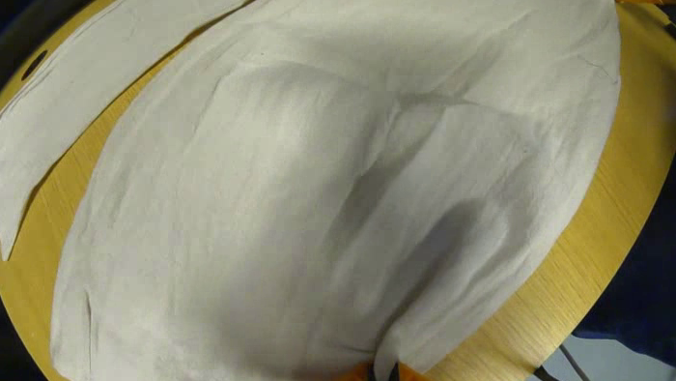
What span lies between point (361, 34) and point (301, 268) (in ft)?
0.495

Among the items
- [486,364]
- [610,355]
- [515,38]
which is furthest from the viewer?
[610,355]

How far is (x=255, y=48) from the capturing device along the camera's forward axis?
0.162 m

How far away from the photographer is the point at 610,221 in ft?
0.437

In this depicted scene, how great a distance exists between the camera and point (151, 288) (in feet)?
0.446

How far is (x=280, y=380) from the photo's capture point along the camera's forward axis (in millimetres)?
125

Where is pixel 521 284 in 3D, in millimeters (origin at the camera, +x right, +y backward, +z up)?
(93, -129, -52)

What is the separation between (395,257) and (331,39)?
143 millimetres

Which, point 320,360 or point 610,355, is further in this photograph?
point 610,355

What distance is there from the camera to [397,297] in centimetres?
13.0

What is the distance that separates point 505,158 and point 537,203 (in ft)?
0.101

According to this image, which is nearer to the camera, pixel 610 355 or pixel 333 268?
pixel 333 268

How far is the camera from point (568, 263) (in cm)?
13.0

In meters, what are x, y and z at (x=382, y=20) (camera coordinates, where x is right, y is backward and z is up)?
(0.022, -0.165, 0.122)

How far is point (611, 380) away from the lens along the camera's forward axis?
0.564 metres

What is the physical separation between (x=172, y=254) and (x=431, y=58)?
18.1 centimetres

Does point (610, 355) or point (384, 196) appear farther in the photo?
point (610, 355)

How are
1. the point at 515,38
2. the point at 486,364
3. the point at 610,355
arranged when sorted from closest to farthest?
the point at 486,364
the point at 515,38
the point at 610,355

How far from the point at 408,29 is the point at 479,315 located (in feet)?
0.617

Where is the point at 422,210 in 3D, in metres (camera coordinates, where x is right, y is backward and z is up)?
(0.038, -0.136, -0.010)

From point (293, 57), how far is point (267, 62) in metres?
0.015

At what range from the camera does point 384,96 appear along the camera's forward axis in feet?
0.502

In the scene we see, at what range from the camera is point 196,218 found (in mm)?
142
